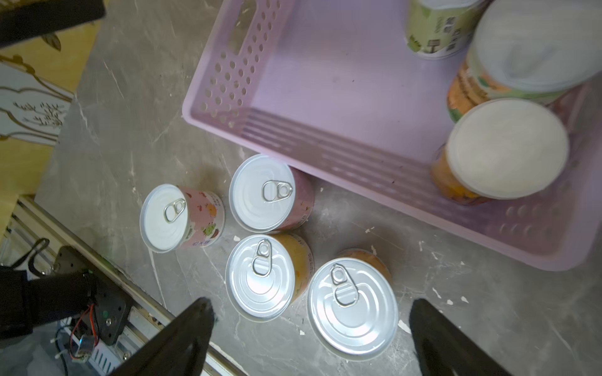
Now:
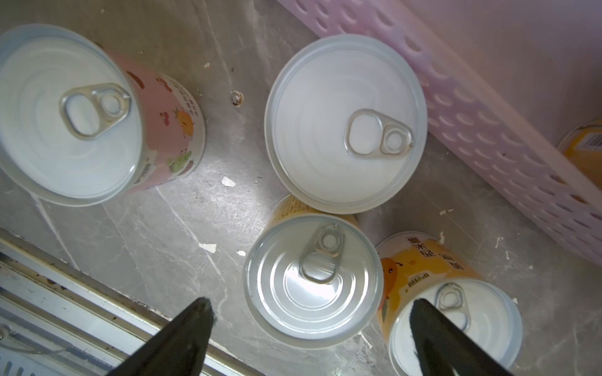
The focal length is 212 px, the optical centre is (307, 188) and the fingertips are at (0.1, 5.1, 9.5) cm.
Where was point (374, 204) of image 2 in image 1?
[282, 223]
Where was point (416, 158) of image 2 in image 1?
[294, 195]
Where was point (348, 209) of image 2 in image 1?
[269, 229]
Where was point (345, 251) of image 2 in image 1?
[272, 253]
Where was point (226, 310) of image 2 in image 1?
[241, 331]
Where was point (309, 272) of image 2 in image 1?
[257, 270]
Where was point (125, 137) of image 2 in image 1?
[183, 218]
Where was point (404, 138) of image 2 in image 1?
[287, 188]
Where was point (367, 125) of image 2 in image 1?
[270, 187]
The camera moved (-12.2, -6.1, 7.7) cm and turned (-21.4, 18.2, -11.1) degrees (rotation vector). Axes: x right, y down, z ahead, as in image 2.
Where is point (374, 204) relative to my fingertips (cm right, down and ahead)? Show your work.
Same point in image 1: (282, 223)
Lens distortion: small
Without the rotation = (282, 223) rotated by (21.4, -18.2, 11.1) degrees = (208, 129)
Parallax in x = 208 - 374 = -166 px
Pixels from centre = 208 - 307 = -99 px
Depth = (focal length · move right - pixels from centre · move ahead) / parallax = (212 · (-12.2) - (-99) · 7.7) / (-166) = (-2586.4 - (-762.3)) / (-166) = -1824.1 / (-166) = 11.0 cm
Right of the camera = (x - centre x) · depth / focal length = (374 - 307) · 11.0 / 212 = 3.5 cm
Down from the camera = (y - centre y) · depth / focal length = (204 - 188) · 11.0 / 212 = 0.8 cm
From the fingertips = (right, down, depth) - fingertips = (3.5, 0.8, 11.0) - (0.1, 5.1, 9.5) = (3.4, -4.3, 1.5) cm
Would closing now pinch that exact spot? no
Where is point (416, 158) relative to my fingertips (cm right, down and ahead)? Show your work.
Same point in image 1: (294, 195)
Lens distortion: small
Without the rotation = (294, 195) rotated by (21.4, -18.2, 11.1) degrees = (226, 100)
Parallax in x = 226 - 416 = -190 px
Pixels from centre = 226 - 307 = -81 px
Depth = (focal length · move right - pixels from centre · move ahead) / parallax = (212 · (-12.2) - (-81) · 7.7) / (-190) = (-2586.4 - (-623.7)) / (-190) = -1962.7 / (-190) = 10.3 cm
Right of the camera = (x - centre x) · depth / focal length = (416 - 307) · 10.3 / 212 = 5.3 cm
Down from the camera = (y - centre y) · depth / focal length = (158 - 188) · 10.3 / 212 = -1.5 cm
From the fingertips = (right, down, depth) - fingertips = (5.3, -1.5, 10.3) - (0.1, 5.1, 9.5) = (5.2, -6.6, 0.8) cm
Would closing now pinch that exact spot? no
